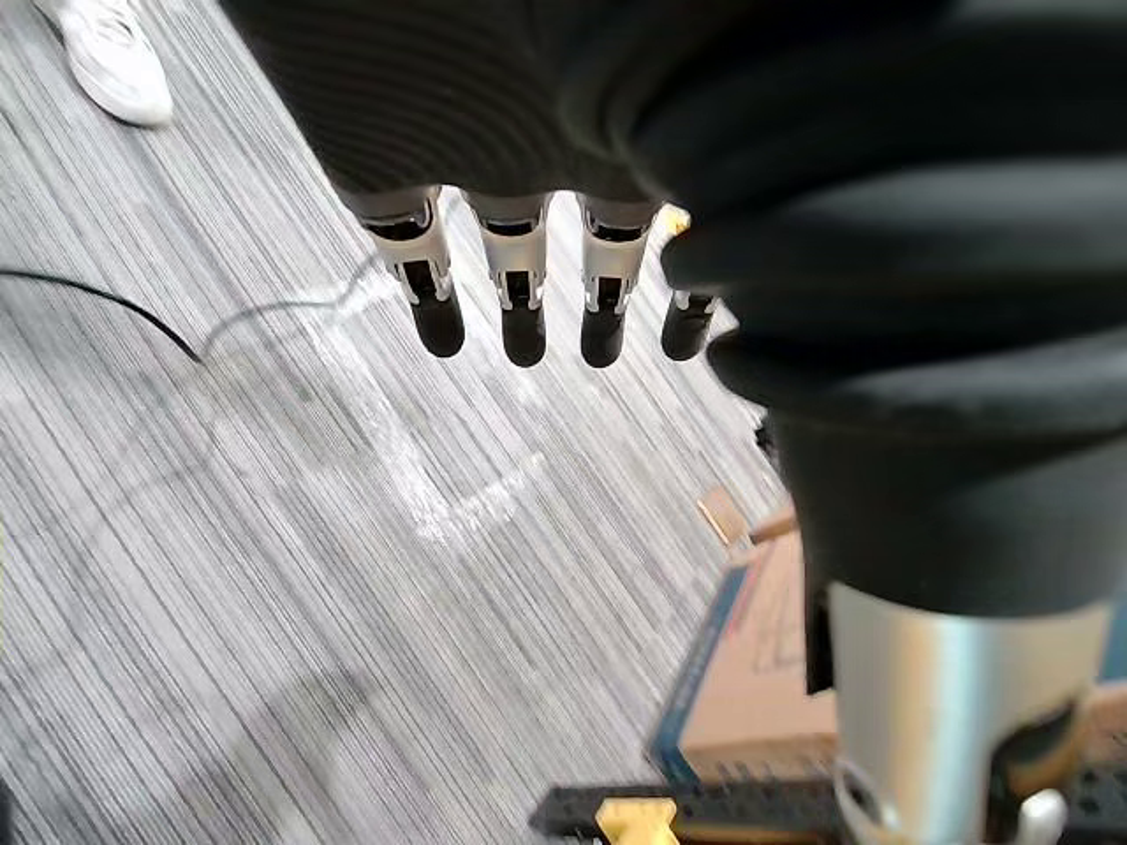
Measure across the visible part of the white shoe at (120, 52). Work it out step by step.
Actual size ≈ 10.7 cm
Edges: (74, 77), (147, 38)
Size in pixels = √((147 - 74)² + (77 - 38)²) = 83 px
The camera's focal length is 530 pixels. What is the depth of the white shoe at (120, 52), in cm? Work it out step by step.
Depth = focal length · actual size / size in pixels = 530 · 10.7 / 83 = 68.3 cm
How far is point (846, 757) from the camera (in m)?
0.072
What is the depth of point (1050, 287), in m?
0.043
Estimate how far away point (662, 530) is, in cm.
99.6
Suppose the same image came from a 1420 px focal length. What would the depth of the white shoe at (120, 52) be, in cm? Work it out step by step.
Depth = focal length · actual size / size in pixels = 1420 · 10.7 / 83 = 183.1 cm
